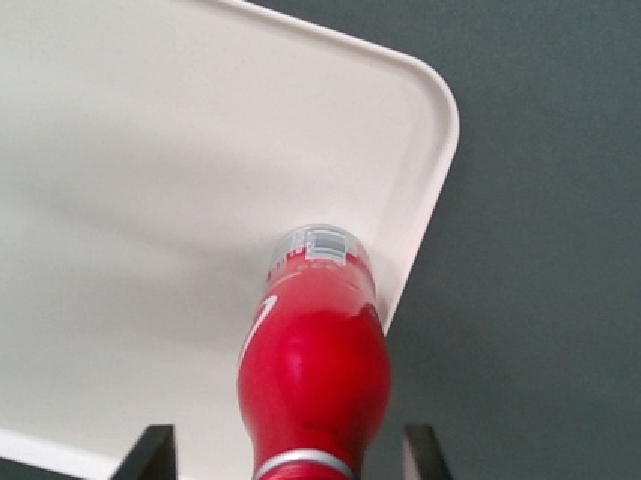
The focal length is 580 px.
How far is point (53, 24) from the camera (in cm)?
26.3
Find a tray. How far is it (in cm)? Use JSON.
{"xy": [57, 188], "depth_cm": 28.4}
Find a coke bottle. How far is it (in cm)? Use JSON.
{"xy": [307, 416], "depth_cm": 14.3}
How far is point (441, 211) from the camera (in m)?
0.29
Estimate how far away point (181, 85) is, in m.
0.27
